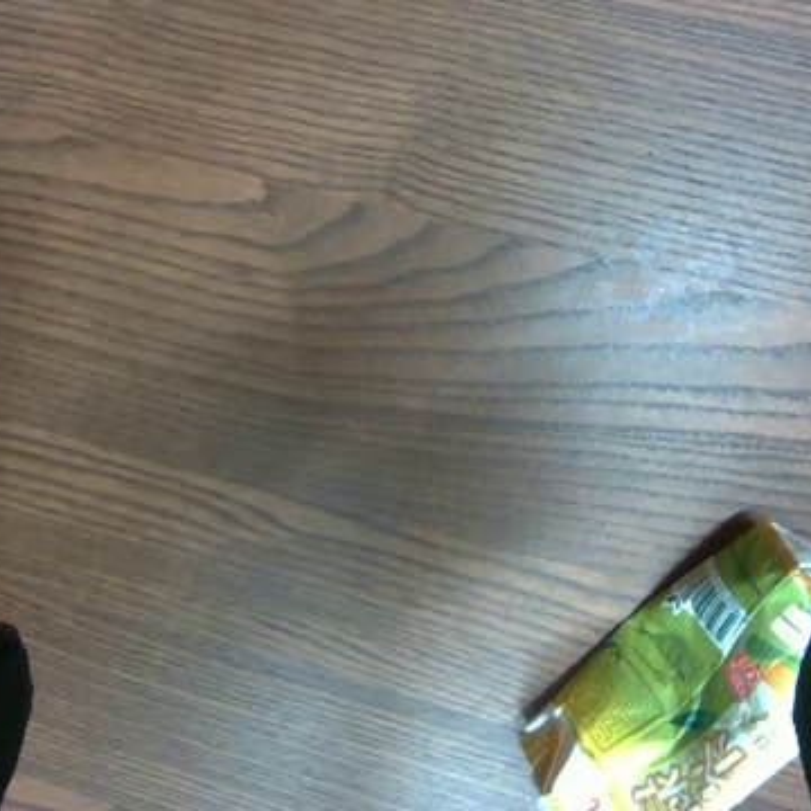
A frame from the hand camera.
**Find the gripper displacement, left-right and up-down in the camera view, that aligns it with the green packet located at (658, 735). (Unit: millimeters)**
Shift it 92 millimetres to the right and 144 millimetres down.

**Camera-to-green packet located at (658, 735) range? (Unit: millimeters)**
Roughly 256 millimetres.

